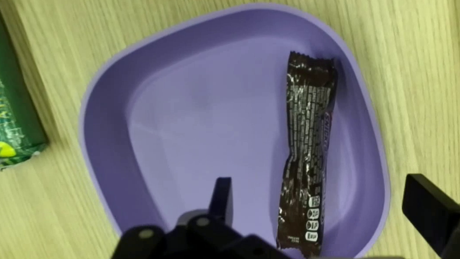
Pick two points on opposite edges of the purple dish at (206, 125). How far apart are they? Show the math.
Actual size ≈ 18.5 cm
Edge pixels: (81, 106), (381, 139)
Size in the image = √((381 − 81)² + (139 − 106)²) = 302 px
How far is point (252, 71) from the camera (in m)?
0.21
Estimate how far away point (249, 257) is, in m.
0.09
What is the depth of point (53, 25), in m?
0.22
